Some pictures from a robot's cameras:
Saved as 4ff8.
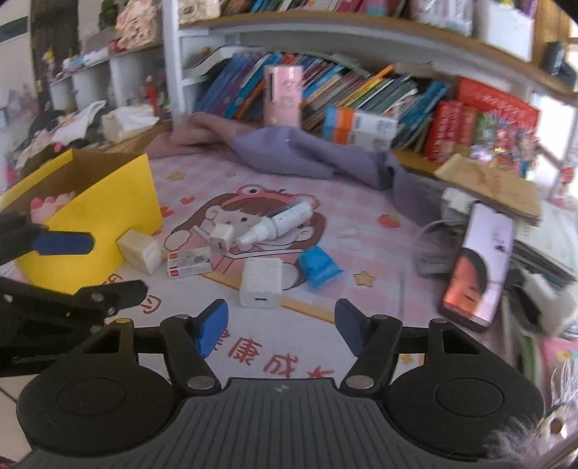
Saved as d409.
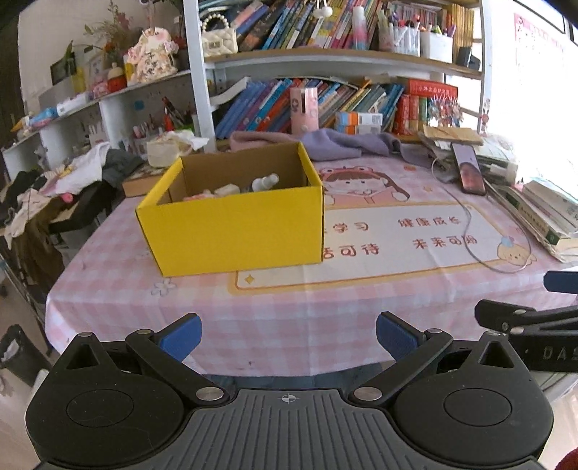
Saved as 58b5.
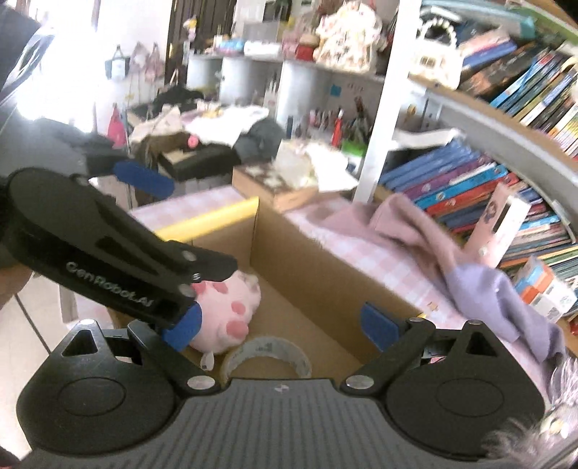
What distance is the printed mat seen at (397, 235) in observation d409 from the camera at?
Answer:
42.3 cm
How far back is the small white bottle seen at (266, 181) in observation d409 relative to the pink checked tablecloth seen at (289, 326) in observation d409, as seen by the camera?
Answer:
9.2 cm
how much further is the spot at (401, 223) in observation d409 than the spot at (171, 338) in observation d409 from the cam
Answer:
34.4 cm
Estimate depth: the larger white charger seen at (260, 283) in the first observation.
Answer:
27.3 cm
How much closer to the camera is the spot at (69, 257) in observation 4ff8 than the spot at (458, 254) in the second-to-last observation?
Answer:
14.0 cm
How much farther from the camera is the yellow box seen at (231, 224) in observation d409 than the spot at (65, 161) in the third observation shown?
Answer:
22.3 cm
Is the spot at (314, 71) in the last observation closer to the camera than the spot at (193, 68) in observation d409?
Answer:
no
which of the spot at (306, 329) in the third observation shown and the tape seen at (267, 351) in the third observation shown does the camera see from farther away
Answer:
the spot at (306, 329) in the third observation shown
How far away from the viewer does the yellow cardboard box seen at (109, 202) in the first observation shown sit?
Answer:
27.3 cm
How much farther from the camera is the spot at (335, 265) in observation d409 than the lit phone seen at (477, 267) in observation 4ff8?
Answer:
11.4 cm
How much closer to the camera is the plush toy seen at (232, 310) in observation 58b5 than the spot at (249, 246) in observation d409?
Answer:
8.9 cm
